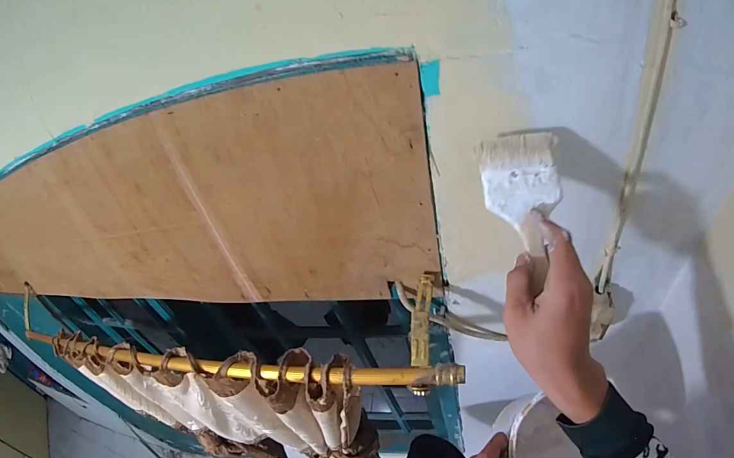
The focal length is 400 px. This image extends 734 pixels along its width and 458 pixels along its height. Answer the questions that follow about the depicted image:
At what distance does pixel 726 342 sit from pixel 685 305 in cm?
12.7

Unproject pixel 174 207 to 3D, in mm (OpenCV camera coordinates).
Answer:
(-294, -33, 545)

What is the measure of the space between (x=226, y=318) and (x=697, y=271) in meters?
1.095

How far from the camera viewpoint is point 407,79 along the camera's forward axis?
36.6 centimetres

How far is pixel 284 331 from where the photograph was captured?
0.994 m

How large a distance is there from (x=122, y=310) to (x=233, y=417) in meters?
0.531

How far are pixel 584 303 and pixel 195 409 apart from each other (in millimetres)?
782

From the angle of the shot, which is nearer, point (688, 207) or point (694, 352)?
point (688, 207)

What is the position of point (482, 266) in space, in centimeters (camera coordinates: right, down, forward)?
(16.5, 5.5, 54.9)

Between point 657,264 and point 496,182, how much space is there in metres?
0.379

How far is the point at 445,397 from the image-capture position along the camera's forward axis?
0.957m

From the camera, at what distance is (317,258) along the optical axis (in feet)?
1.907

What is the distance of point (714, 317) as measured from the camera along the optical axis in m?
0.406

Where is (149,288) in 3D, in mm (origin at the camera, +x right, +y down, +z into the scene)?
(-449, 111, 706)

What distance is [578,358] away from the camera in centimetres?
27.2

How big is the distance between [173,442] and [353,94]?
9.607ft

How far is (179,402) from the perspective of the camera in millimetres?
731

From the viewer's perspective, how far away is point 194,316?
109.4 cm

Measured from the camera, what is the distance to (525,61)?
333mm
